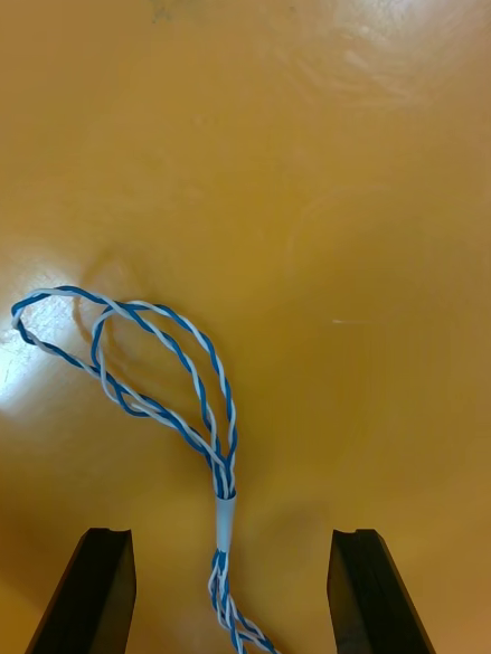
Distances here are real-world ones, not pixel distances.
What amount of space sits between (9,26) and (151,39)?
30mm

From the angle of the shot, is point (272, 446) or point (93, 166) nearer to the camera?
point (93, 166)

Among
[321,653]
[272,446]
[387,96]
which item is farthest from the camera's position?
[321,653]

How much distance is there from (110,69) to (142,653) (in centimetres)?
17.5

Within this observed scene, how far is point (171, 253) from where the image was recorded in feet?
0.342

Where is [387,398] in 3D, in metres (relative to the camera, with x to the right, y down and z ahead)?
(0.037, 0.019, 0.115)

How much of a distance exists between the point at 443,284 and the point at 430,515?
0.068m

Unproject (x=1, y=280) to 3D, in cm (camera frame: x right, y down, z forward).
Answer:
(-6.1, -1.2, 10.8)

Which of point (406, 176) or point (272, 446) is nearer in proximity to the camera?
point (406, 176)

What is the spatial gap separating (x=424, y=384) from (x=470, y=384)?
0.012m

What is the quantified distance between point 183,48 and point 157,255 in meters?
0.044

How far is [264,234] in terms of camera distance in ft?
0.336

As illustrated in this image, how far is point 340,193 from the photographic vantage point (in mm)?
99

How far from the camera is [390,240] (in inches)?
4.02

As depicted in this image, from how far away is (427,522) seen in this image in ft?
0.416

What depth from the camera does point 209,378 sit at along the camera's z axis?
0.114m

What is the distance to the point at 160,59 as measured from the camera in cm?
9.1

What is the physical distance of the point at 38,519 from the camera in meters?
0.132

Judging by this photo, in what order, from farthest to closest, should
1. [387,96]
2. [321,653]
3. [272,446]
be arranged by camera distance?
[321,653] → [272,446] → [387,96]

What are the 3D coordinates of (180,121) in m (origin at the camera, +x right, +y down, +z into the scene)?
(-0.014, -0.045, 0.095)

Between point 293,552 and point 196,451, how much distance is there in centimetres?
4.5

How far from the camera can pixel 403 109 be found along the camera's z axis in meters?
0.093

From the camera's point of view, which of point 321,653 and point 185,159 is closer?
point 185,159
